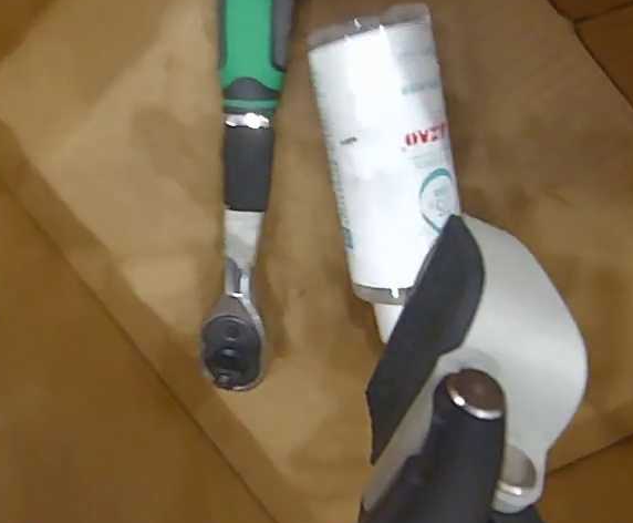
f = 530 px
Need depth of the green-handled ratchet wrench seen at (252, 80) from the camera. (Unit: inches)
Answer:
Somewhere near 7.4 inches.
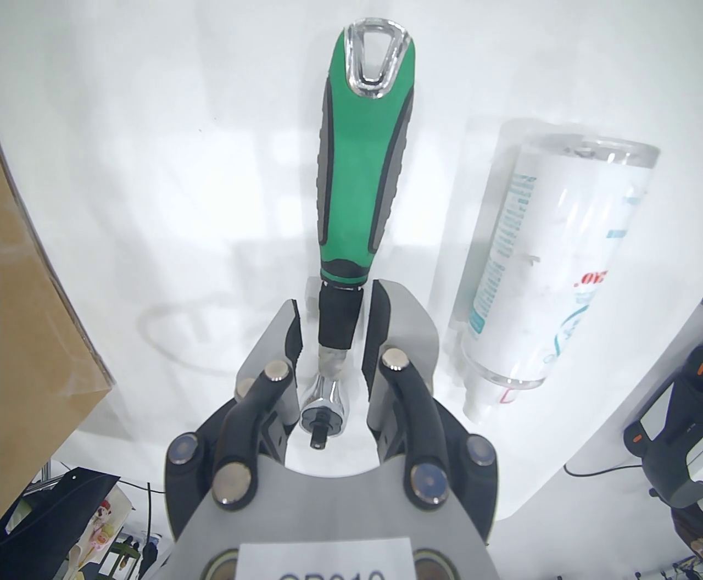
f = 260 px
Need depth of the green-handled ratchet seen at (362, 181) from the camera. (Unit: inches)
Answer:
Somewhere near 3.5 inches.
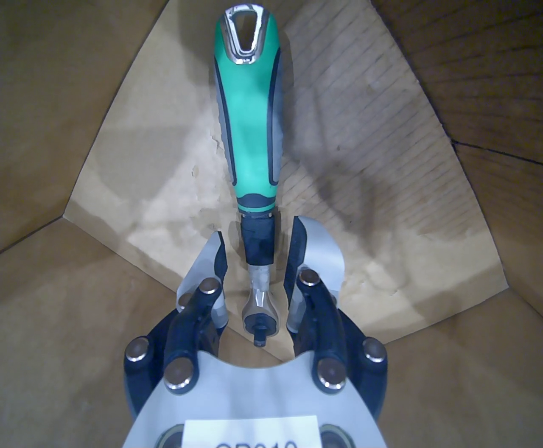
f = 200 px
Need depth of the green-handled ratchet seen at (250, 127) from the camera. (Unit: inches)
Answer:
Somewhere near 3.5 inches.
